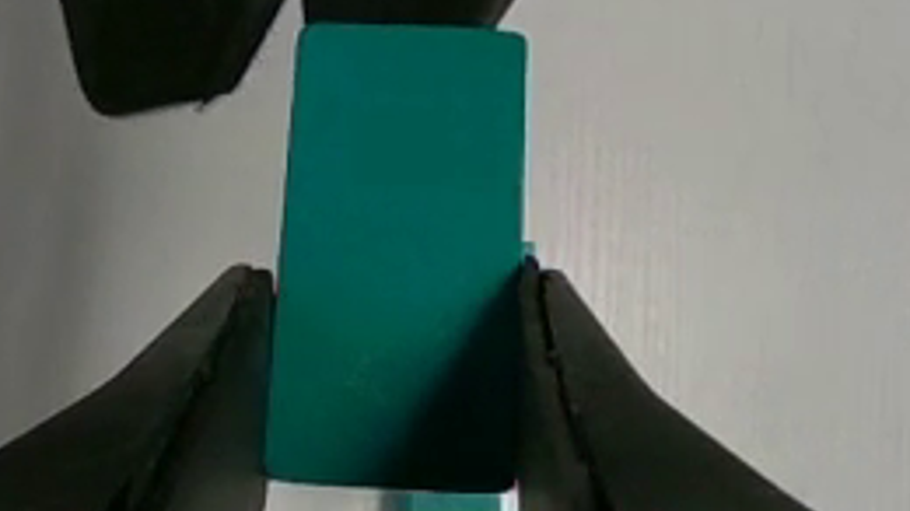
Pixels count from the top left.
Tell me the width of the larger teal block in the real world.
A. 0.5 in
B. 1.0 in
C. 1.7 in
D. 0.3 in
B
Estimate the physical length of the larger teal block from the picture.
A. 1.9 in
B. 1.0 in
C. 3.4 in
A
Quick one: depth of the larger teal block?
A. 1.4 in
B. 5.6 in
C. 2.8 in
B
